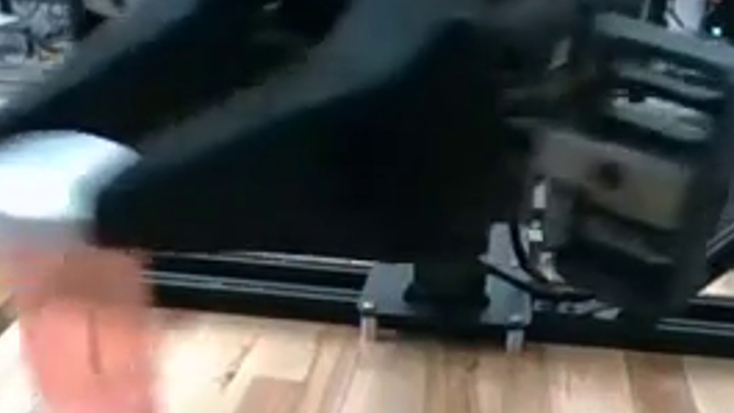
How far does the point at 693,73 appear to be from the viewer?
0.648ft

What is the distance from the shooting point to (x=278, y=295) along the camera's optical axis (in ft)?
2.35

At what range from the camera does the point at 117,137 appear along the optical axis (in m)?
0.17

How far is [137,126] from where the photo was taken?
17.9 centimetres

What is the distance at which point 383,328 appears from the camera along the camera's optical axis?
684 millimetres

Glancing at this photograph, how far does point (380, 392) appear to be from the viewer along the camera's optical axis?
23.88 inches

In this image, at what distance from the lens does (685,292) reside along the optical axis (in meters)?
0.20

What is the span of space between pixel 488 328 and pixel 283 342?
0.15 meters

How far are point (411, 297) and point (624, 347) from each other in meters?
0.17

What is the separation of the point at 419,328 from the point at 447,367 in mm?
45

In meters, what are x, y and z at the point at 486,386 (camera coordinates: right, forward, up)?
(0.084, 0.617, -0.126)

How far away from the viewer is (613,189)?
0.632ft

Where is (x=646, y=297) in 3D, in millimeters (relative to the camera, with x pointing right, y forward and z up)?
(65, 200, -21)

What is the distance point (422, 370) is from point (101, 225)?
19.89 inches

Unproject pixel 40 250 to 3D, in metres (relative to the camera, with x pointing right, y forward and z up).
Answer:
(-0.052, 0.152, -0.008)

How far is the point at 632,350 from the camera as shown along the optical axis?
0.67m
